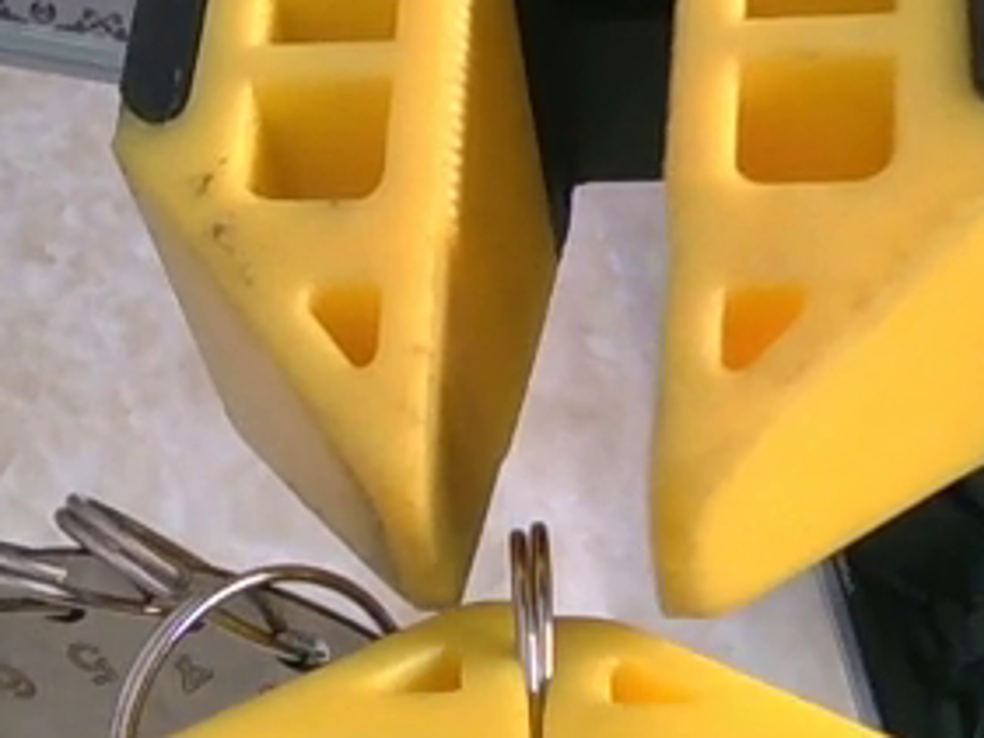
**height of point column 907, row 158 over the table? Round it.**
38 cm

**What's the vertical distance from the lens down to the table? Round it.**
43 cm

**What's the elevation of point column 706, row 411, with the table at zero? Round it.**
37 cm

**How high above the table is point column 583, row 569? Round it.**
0 cm

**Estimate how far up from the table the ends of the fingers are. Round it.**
35 cm

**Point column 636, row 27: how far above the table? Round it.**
35 cm

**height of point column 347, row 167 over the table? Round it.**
36 cm

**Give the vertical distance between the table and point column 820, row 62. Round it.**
38 cm

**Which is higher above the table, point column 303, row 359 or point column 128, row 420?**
point column 303, row 359

